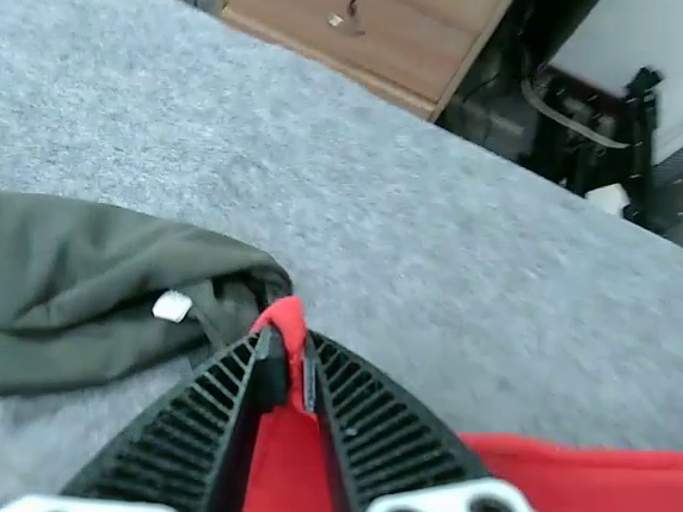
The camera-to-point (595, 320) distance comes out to 31.8 centimeters.
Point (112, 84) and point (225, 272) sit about 17.4 centimeters from each other.
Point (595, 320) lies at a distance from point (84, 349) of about 27.0 centimeters.
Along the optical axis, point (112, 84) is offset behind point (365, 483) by 24.9 centimeters.
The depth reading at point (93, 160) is 30.2 centimeters.
